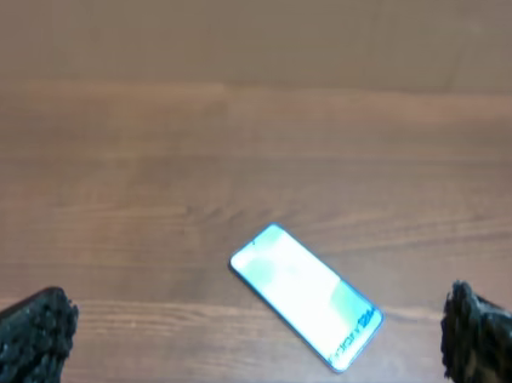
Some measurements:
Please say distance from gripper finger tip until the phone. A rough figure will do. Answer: around 326 mm
